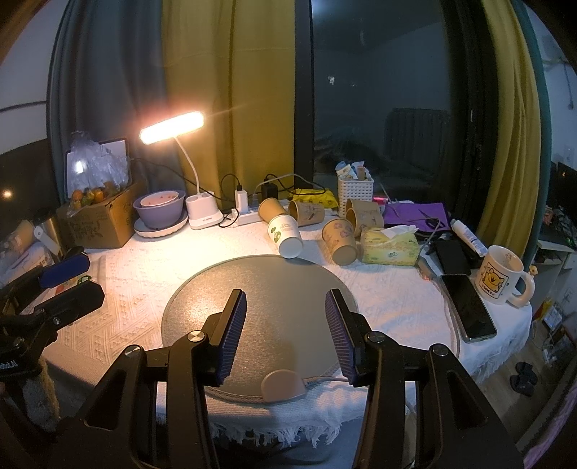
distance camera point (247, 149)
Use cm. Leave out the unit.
59.9
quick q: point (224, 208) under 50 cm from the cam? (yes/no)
No
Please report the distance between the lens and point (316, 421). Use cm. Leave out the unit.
18.3
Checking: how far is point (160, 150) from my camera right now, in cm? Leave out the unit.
56.9
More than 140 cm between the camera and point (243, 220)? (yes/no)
No
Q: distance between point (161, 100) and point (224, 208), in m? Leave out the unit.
0.395
